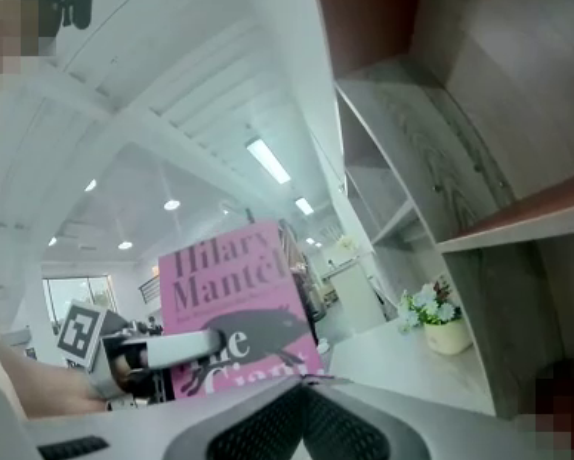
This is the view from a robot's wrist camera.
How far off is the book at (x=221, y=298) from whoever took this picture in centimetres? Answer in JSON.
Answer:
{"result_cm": 23.4}
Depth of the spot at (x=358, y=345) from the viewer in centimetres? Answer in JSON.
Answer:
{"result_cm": 76.4}
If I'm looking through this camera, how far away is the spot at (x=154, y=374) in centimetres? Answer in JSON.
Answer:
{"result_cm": 19.7}
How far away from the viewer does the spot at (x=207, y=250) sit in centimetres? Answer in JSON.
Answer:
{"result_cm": 26.8}
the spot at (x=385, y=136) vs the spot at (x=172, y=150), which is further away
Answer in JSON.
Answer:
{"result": "spot at (x=172, y=150)"}
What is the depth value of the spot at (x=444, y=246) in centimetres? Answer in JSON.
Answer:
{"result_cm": 21.2}
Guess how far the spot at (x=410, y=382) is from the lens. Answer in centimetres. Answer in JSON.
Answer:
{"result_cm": 38.3}
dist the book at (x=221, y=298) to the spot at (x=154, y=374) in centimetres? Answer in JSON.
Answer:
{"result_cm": 11.9}
